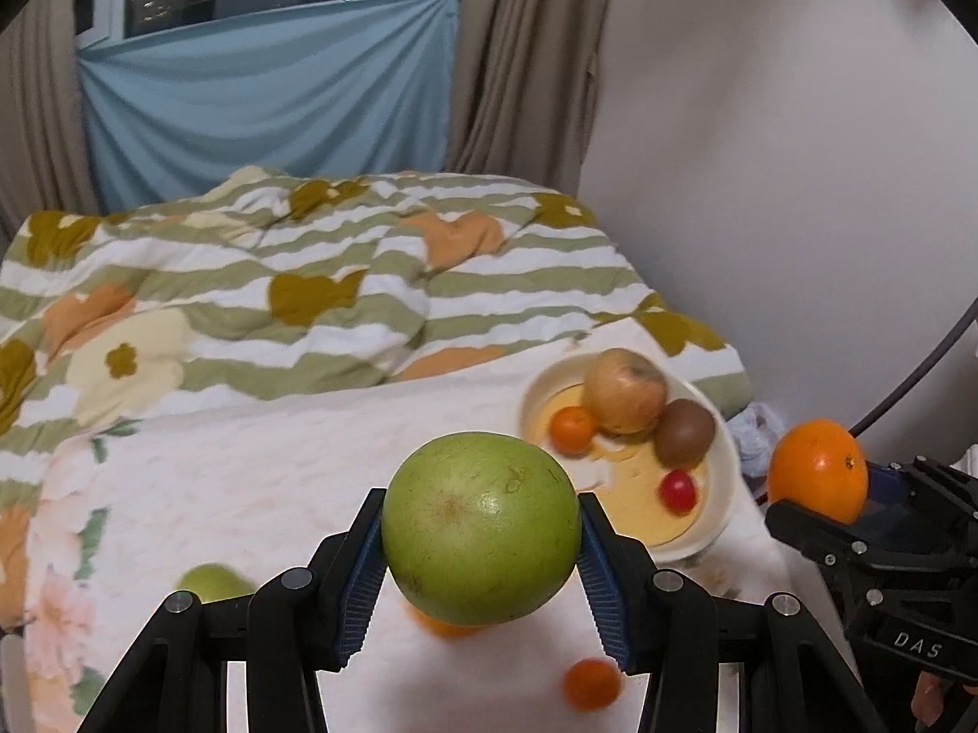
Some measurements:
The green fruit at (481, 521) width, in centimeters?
around 4.5 centimeters

